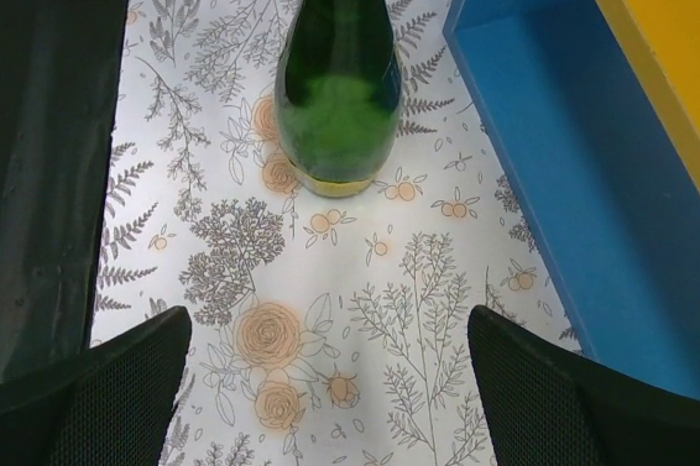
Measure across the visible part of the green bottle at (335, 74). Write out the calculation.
True size ≈ 5.7 cm
Edges: (277, 74), (400, 74)
Size in pixels = 400 - 277 = 123 px
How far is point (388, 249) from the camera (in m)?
0.310
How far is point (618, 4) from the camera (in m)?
0.191
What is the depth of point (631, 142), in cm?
32.0
